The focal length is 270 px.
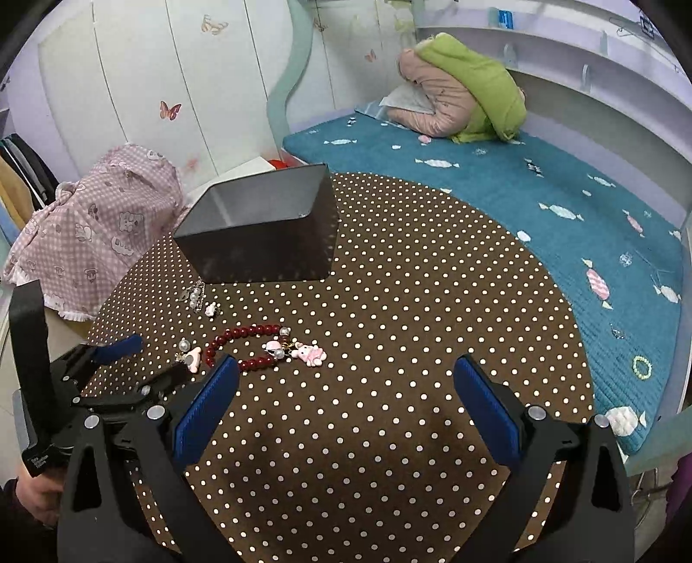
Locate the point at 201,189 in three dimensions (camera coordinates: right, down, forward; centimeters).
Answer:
(-77.7, -50.0, 123.5)

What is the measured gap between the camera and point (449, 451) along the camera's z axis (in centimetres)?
12.9

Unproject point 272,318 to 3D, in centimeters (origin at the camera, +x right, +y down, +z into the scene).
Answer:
(-6.1, 3.1, 21.8)

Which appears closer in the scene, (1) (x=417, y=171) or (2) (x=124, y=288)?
(2) (x=124, y=288)

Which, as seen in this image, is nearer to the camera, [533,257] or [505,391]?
[505,391]

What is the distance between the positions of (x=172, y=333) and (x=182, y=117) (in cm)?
136.0

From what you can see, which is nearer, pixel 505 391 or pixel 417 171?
pixel 505 391

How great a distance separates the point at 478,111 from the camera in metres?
0.896

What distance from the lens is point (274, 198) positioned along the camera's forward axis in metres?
0.213

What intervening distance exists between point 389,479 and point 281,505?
0.228ft

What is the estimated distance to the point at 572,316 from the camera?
162 millimetres

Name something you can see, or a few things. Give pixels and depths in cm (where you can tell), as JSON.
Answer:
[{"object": "pink checked cloth", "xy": [87, 234]}, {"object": "bracelet", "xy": [255, 344]}, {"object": "teal bed", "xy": [541, 208], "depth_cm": 66.4}]

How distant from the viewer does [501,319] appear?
0.590 feet

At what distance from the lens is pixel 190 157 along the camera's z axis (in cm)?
115.6

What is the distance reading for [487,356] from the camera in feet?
0.537

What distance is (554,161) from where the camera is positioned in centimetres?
86.3

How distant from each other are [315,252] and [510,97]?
1289mm

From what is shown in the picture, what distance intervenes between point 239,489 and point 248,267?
0.185 m
